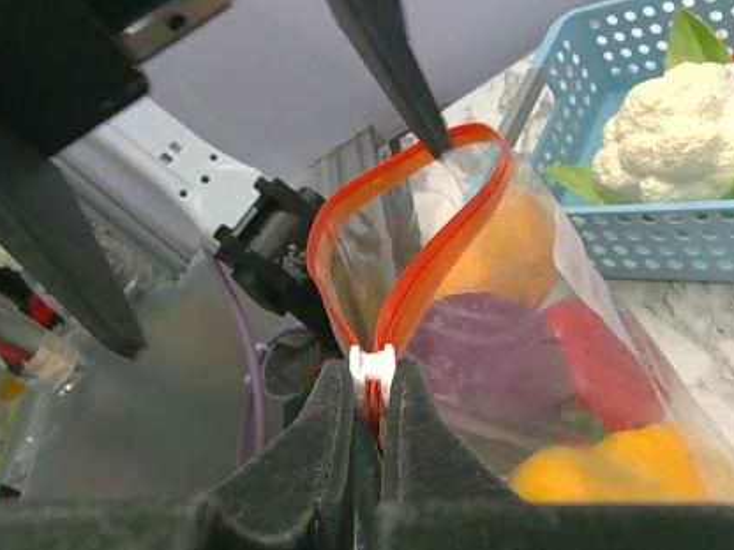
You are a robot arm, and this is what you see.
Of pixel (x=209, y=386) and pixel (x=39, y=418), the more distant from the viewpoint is pixel (x=39, y=418).
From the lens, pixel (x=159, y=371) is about 76 cm away.
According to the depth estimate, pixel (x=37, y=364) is 84 cm from the camera.
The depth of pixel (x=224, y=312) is 75 cm.
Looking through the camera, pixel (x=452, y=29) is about 74 cm away.
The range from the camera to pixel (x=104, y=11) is 20 cm.
